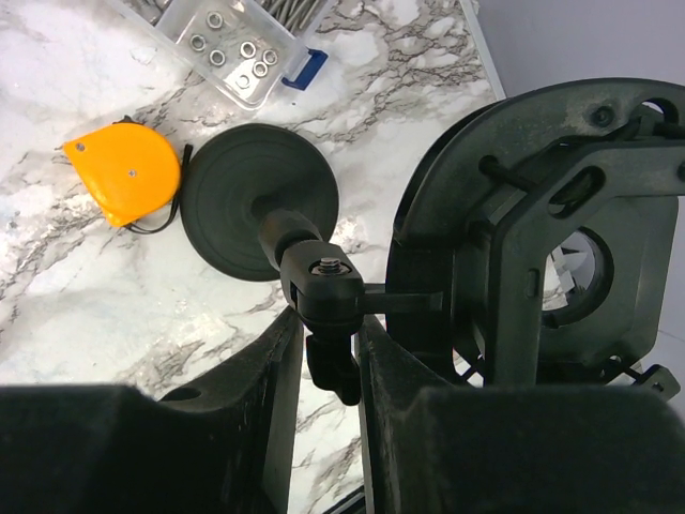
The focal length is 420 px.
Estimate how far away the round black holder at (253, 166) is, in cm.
29.0
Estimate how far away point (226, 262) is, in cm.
29.8
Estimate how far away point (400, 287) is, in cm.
13.7
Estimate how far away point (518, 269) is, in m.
0.110
